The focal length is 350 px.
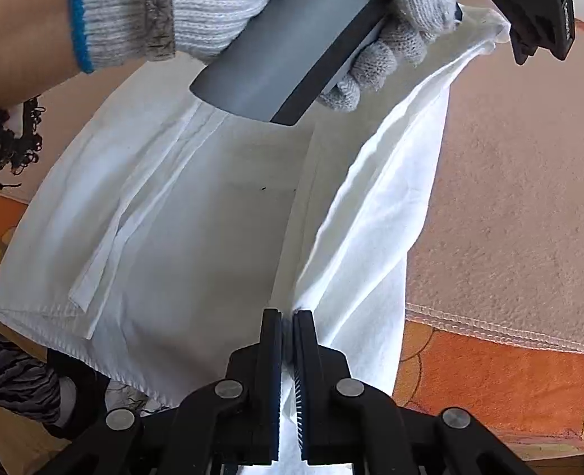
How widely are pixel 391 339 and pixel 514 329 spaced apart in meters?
0.071

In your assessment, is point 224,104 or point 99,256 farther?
point 99,256

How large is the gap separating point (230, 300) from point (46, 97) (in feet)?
1.244

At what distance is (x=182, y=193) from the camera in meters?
0.192

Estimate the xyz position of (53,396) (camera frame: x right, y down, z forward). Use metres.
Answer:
(-0.329, 0.222, 0.358)

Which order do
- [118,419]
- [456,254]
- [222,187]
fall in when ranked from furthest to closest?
[222,187]
[456,254]
[118,419]

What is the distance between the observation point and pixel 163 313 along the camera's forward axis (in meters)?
0.161

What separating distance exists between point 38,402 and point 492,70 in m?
0.652

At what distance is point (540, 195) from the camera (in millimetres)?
183

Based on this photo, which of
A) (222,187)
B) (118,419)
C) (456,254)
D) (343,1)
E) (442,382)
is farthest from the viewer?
(222,187)

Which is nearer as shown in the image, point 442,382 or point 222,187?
point 442,382

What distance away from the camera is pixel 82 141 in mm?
237

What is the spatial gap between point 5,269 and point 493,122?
0.373m

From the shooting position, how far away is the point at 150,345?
16.8 cm

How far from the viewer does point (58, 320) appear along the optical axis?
17.2cm

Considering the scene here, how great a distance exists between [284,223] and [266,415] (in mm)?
112

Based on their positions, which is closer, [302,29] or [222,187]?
[302,29]

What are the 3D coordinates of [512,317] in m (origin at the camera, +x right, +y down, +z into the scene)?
(0.114, 0.041, 0.149)

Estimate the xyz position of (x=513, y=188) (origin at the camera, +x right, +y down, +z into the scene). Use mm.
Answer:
(141, -30, 186)

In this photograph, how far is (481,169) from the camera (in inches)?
7.65

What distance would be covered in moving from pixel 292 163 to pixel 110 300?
0.130m

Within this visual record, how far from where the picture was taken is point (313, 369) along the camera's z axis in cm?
8.9

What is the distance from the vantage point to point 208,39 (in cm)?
8.8
